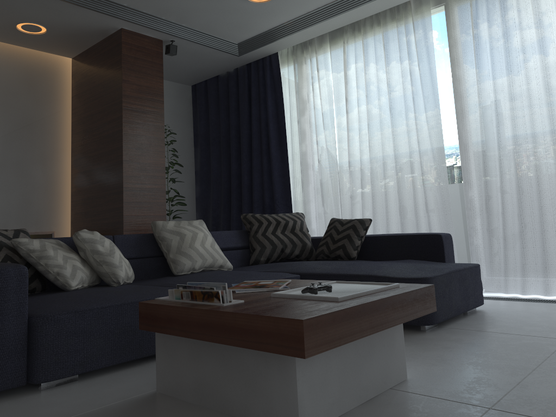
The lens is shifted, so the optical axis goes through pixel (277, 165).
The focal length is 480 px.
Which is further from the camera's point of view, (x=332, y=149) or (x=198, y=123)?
(x=198, y=123)

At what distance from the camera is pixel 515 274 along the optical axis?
3622 millimetres

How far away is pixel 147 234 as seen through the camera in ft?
11.0

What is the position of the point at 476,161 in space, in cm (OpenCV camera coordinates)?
(161, -3, 387)

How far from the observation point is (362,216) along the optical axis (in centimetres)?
456

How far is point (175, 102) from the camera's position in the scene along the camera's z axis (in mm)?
6168

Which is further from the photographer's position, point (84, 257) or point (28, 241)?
point (84, 257)

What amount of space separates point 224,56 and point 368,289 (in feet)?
13.5

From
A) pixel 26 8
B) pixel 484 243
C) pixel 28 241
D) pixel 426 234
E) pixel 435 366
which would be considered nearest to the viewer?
pixel 435 366

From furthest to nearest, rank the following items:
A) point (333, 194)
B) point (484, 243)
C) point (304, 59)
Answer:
point (304, 59) → point (333, 194) → point (484, 243)

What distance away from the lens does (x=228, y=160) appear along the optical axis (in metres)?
5.85

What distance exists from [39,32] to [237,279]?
3255 millimetres

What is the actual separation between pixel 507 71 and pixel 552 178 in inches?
34.1

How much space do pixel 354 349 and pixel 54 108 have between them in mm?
4580

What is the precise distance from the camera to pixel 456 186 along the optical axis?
4.10 metres

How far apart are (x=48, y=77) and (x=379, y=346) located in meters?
4.70

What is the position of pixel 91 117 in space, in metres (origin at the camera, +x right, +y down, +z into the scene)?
(-1.87, -0.49, 4.81)

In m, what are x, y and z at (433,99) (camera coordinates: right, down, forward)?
(1.36, -0.58, 4.18)

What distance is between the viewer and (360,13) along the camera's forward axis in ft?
14.7

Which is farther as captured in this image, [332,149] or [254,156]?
[254,156]

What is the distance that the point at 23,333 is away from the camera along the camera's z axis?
6.20 ft

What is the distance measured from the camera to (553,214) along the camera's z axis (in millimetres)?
3482

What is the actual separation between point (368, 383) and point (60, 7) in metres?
3.87
